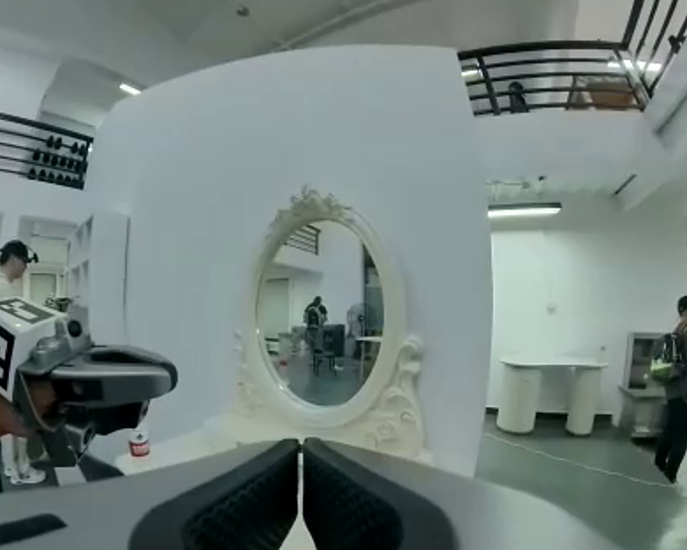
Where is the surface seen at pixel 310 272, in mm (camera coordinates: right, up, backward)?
(-97, 9, -800)

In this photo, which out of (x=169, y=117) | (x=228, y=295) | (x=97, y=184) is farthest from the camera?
(x=97, y=184)

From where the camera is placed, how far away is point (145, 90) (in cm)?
177.8

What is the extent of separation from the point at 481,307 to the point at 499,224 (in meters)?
2.944

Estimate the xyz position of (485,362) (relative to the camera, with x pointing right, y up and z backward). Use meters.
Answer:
(0.331, -0.190, -0.567)

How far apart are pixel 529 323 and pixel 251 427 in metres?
3.129

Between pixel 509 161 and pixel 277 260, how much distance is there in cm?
220.1

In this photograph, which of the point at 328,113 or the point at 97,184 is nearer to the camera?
the point at 328,113

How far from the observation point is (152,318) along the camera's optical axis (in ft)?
3.971

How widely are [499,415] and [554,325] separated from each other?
3.816 feet

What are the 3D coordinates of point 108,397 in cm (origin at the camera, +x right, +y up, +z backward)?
(-19.6, -9.8, -15.6)

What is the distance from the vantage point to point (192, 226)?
1.090 metres

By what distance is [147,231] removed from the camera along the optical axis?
4.376ft

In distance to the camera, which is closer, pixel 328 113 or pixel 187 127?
pixel 328 113

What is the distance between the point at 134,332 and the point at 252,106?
141.0cm

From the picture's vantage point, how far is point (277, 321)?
0.835 metres

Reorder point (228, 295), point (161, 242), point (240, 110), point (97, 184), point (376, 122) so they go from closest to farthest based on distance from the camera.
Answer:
point (376, 122)
point (228, 295)
point (240, 110)
point (161, 242)
point (97, 184)

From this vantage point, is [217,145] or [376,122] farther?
[217,145]

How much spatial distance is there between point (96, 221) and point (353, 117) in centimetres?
167.0

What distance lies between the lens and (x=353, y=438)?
2.057 ft

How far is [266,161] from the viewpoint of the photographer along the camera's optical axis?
0.911m

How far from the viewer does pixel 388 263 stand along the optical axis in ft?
2.149

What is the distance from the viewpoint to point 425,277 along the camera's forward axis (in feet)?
2.104
